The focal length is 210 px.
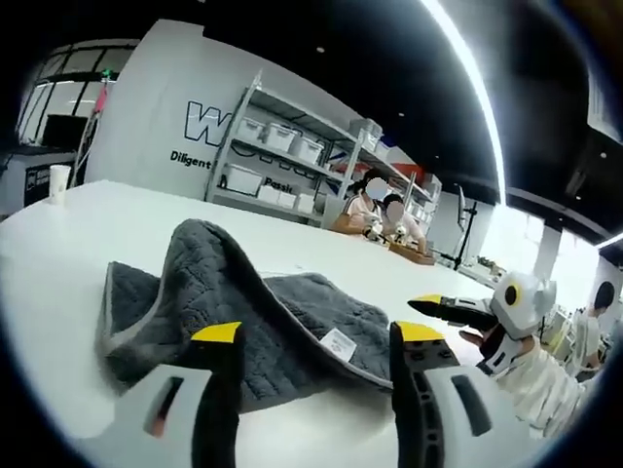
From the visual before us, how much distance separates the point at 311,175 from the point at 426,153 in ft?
9.312

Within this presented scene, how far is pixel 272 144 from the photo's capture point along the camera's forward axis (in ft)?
6.385

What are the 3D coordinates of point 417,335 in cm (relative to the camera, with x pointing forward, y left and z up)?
(8.3, -5.0, -5.0)

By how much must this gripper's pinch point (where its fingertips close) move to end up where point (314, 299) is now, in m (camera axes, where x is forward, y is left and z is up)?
(0.166, -0.002, -0.046)

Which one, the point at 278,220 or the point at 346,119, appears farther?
the point at 346,119

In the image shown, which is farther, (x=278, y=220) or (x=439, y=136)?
(x=439, y=136)

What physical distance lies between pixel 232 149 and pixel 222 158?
673 mm

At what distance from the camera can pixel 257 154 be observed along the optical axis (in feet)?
8.125

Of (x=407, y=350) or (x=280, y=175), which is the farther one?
(x=280, y=175)

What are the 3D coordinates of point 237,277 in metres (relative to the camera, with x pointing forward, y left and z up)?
(0.191, 0.078, -0.044)

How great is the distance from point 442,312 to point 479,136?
3.611m

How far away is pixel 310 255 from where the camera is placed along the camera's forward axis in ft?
1.888

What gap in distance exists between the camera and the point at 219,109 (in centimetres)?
199.2

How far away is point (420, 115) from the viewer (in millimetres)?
2556

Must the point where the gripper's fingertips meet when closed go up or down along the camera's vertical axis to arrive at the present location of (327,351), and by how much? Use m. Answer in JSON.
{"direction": "down", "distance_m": 0.044}

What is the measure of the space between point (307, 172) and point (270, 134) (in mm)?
1118

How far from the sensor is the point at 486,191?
4173 mm

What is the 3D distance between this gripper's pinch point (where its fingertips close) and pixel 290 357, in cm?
6.4

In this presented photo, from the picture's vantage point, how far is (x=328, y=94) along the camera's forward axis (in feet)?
9.020

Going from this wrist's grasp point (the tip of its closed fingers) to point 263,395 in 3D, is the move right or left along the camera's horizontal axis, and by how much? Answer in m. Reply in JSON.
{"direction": "left", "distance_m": 0.036}

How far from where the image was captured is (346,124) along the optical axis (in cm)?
310.7

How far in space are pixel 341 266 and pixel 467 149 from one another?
156.15 inches

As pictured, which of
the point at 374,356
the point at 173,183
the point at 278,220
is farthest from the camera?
the point at 173,183

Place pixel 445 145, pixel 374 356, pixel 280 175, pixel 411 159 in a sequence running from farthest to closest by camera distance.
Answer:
pixel 411 159
pixel 445 145
pixel 280 175
pixel 374 356

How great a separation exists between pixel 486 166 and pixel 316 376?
15.992 ft

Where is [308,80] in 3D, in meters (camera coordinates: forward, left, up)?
(2.497, 0.114, 2.318)

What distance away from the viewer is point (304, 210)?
268.8 cm
